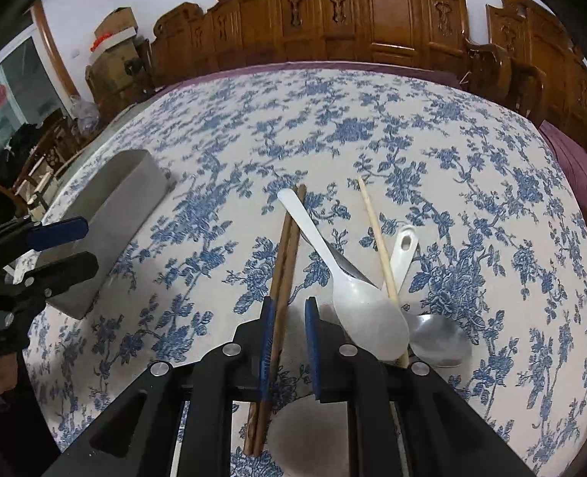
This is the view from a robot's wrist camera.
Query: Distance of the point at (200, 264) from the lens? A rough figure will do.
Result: Roughly 18 cm from the viewpoint.
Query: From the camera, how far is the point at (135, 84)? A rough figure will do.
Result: 120 cm, roughly.
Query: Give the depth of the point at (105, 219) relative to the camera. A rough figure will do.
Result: Maybe 18 cm.
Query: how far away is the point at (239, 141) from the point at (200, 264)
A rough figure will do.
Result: Roughly 18 cm in a straight line.
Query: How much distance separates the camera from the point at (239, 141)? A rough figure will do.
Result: Depth: 28 cm.
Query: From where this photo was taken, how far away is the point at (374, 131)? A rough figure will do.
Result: The point at (374, 131) sits about 24 cm away.
